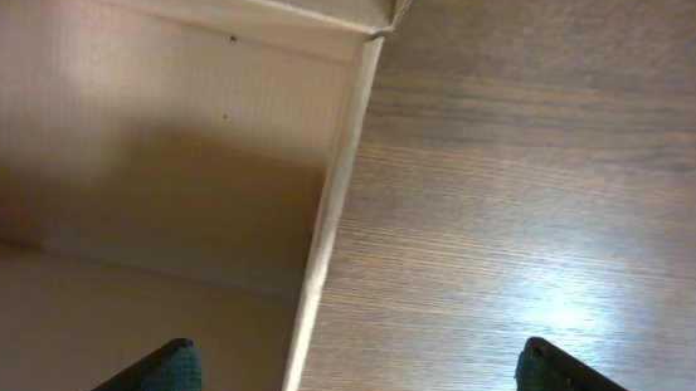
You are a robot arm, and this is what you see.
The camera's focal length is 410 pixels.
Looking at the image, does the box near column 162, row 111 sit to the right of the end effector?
No
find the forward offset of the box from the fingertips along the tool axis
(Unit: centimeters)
12.9 centimeters
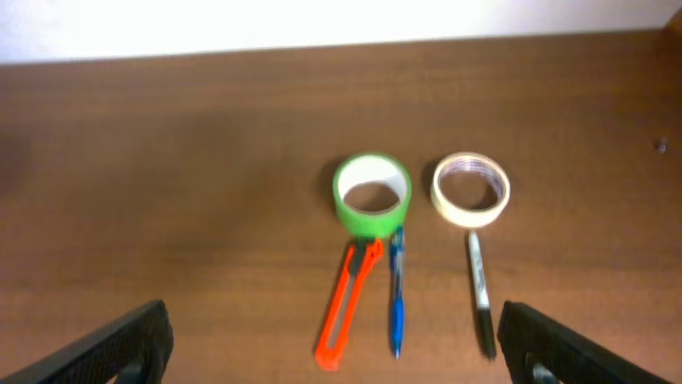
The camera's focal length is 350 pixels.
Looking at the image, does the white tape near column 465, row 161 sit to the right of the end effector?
Yes
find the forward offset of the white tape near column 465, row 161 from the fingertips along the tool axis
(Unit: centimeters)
35.2 centimeters
